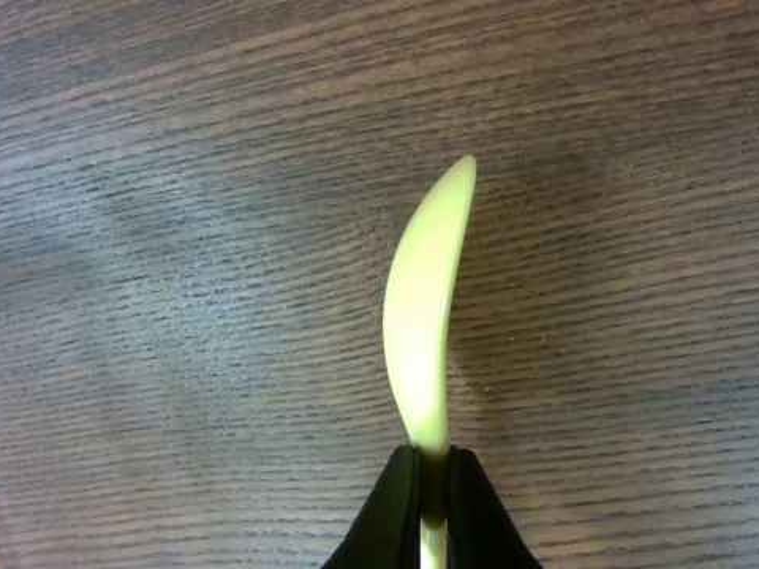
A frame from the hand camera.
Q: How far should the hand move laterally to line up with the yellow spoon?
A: 1 mm to the left, roughly.
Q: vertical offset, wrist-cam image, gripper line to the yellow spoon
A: You need 38 mm up.
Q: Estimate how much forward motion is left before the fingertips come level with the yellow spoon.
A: 10 mm forward.
